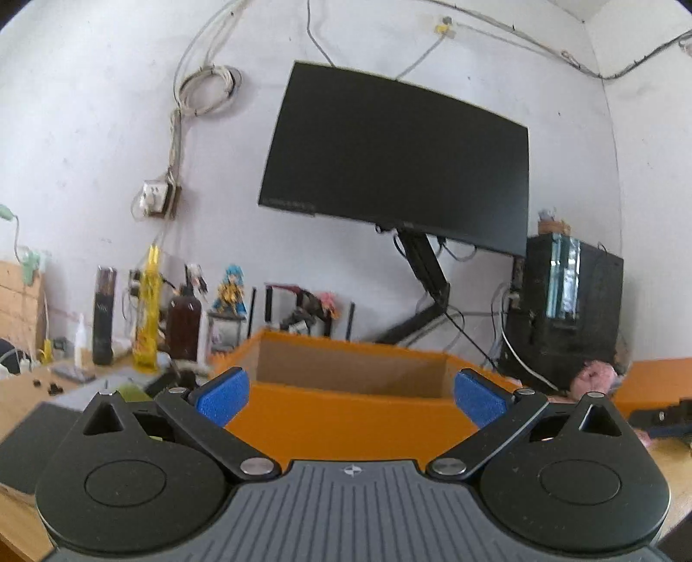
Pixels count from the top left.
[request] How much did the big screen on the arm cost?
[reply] Can't tell from the photo.
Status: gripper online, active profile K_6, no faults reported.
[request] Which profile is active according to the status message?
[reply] K_6
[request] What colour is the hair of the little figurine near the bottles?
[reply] The figurine's hair is blue.
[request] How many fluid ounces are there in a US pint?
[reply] There are 16 US fluid ounces in a US pint.
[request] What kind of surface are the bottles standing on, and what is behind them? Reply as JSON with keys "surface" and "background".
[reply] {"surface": "wooden desk", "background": "white wall"}
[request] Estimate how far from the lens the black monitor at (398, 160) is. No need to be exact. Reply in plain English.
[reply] Close to 0.62 meters.
